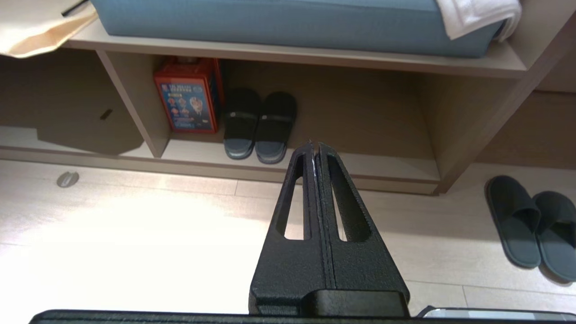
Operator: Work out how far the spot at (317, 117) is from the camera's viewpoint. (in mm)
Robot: 925 millimetres.
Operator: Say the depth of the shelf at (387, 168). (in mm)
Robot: 818 millimetres.
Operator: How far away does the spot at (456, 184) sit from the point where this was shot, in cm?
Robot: 87.5 centimetres.
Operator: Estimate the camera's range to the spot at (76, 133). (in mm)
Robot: 868 millimetres.
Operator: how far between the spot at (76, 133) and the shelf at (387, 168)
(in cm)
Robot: 91.6 centimetres.
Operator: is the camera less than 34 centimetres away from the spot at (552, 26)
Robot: No.
